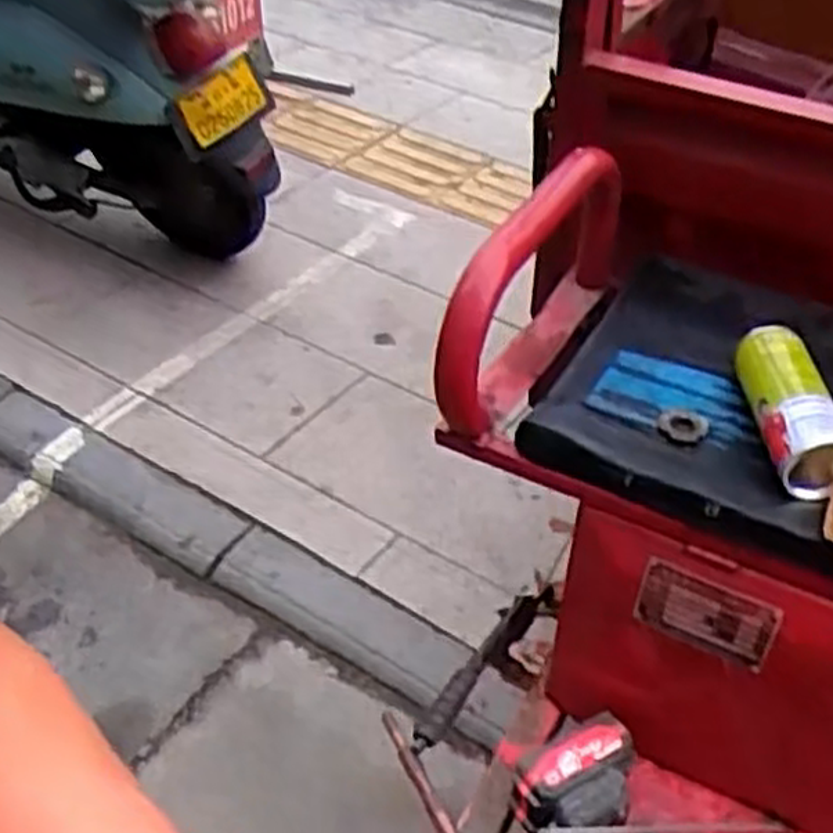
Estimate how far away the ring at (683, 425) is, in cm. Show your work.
Edges: (657, 420), (708, 433)
Real span ≈ 4.6 cm
Span in the image = sqrt((708 - 657)^2 + (433 - 420)^2) = 53 px
Focal length ≈ 1020 px
Distance = focal length * real span / span in the image = 1020 * 4.6 / 53 = 88.5 cm
